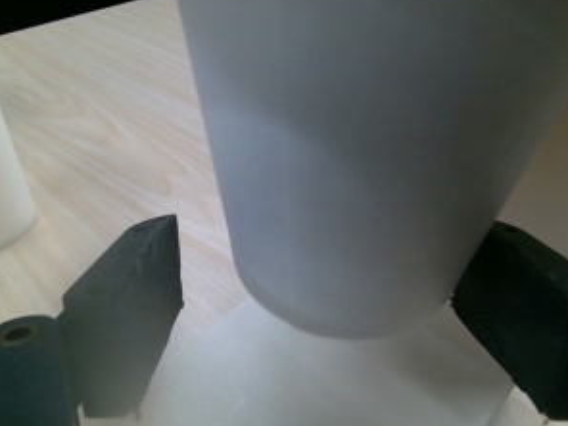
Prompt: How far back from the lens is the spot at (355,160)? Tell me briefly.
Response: It's roughly 0.053 m from the lens.

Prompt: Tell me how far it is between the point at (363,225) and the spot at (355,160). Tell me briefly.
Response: Close to 0.012 m.

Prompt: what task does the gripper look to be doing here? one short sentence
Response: It seems to be picking up or placing a pale, cup-like object.

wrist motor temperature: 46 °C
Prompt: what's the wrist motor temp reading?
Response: 46 °C

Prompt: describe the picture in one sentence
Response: A smooth, tapered grey-white object sits between two dark gripper fingers, above a pale flat surface on a light wood-grain table, with part of another white object at the left edge.

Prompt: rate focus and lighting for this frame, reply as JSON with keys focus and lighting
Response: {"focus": "soft", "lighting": "uneven, with the near side of the main object in shadow"}

